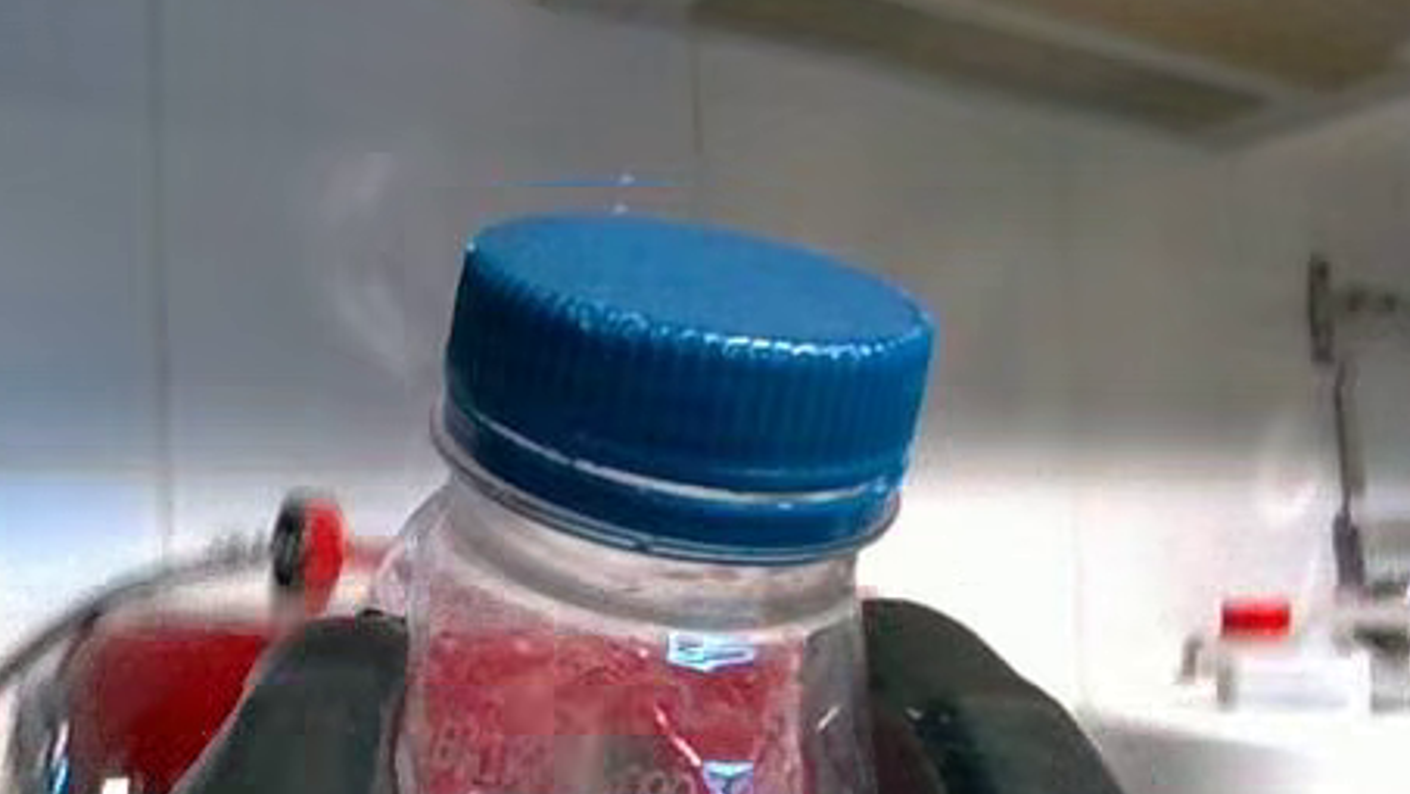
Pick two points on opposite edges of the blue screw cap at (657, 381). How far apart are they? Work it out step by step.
Actual span ≈ 2.8 cm
Edges: (449, 339), (916, 433)
Span in the image = √((916 - 449)² + (433 - 339)²) = 476 px
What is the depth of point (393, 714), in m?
0.081
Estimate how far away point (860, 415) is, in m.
0.069
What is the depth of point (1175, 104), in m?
0.789
